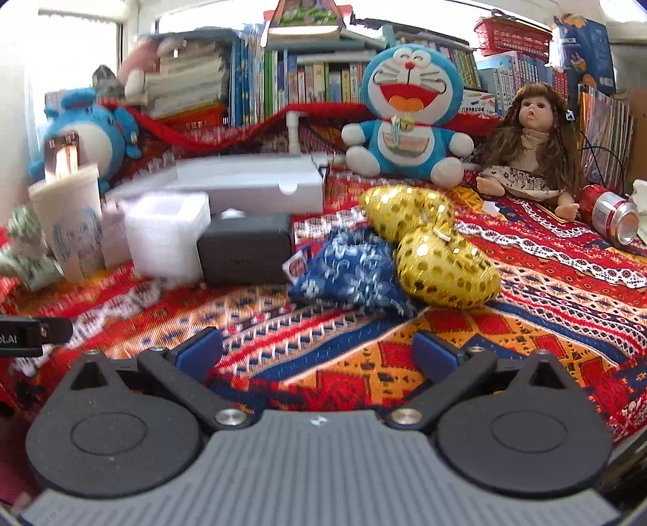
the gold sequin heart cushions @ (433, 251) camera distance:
173 millimeters.
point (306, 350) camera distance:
158 millimeters.
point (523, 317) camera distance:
169 millimeters.
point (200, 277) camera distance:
220 millimeters.
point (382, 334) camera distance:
166 millimeters.
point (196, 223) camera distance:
198 millimeters.
